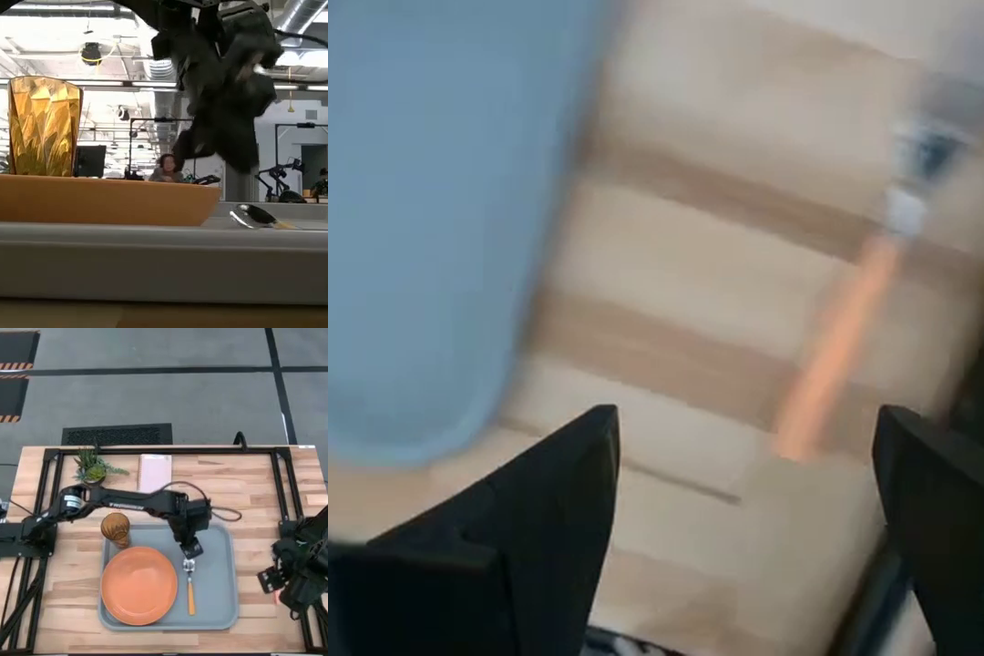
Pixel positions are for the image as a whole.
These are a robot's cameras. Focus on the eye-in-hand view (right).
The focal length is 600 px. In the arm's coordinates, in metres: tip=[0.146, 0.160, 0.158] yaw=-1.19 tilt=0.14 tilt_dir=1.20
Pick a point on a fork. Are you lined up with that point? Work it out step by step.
Fork: at (842, 356)
Going straight down, the gripper lands at: (757, 274)
Error right in the picture ≈ 0.042 m
Error up in the picture ≈ -0.038 m
Picture right, in the arm's axes = (cos(yaw), sin(yaw)) = (cos(-1.19), sin(-1.19)) = (0.372, -0.928)
Picture up, in the arm's axes = (-sin(yaw), cos(yaw)) = (0.928, 0.372)
Move = error right * picture right + error up * picture up = 0.042 * (0.372, -0.928) + (-0.038) * (0.928, 0.372) = (-0.020, -0.053) m
Target = tip + move = (0.146, 0.160) + (-0.020, -0.053) = (0.126, 0.107) m
Length of the move = sqrt((-0.020)^2 + (-0.053)^2) = 0.057 m
Lined up (within 0.02 m)? 0.057 >= 0.02, so no
